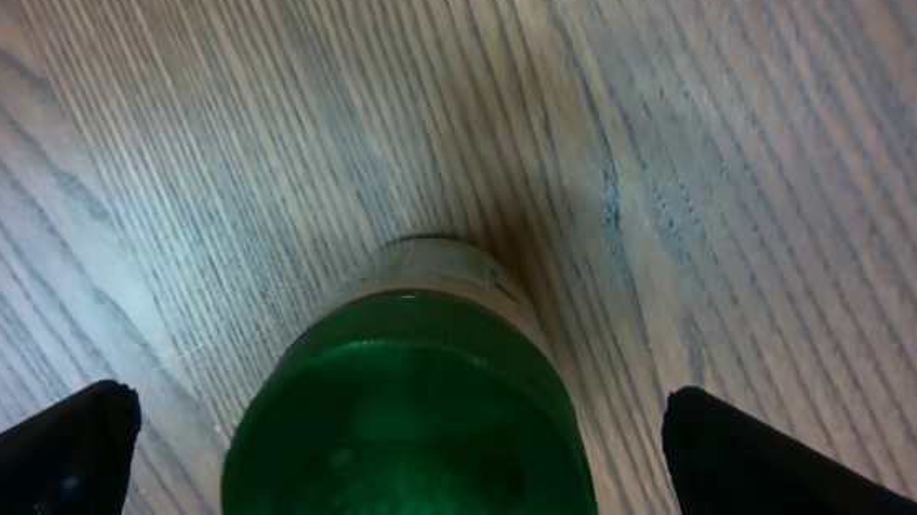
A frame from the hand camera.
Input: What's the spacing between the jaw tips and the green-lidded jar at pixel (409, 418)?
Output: 0.008m
